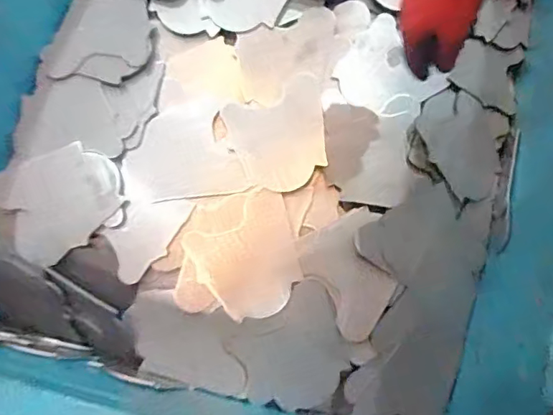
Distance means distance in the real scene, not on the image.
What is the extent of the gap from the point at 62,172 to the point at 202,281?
20.9 cm

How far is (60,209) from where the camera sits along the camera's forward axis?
618 mm

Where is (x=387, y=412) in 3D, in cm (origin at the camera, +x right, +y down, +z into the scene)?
(13.9, 25.5, 63.2)

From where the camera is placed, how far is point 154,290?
61.5cm

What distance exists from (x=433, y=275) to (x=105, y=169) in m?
0.42

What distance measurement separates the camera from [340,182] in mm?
640

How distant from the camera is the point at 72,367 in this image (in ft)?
1.85

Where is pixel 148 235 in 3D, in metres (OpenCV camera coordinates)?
(-0.150, 0.033, 0.617)

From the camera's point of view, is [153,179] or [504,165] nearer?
[153,179]

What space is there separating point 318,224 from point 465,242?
19.8cm

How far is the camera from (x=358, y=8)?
0.69 meters

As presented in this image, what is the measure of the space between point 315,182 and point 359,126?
3.82 inches

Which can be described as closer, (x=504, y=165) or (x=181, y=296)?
(x=181, y=296)

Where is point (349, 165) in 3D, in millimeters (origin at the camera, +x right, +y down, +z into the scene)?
(93, -53, 645)

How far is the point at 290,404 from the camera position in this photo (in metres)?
0.62

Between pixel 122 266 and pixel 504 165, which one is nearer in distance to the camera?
pixel 122 266

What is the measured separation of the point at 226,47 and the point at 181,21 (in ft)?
0.22

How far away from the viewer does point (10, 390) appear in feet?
1.48

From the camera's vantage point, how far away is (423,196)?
0.64 meters

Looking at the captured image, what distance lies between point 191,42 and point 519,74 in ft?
1.55

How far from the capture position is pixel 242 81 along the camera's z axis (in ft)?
2.17
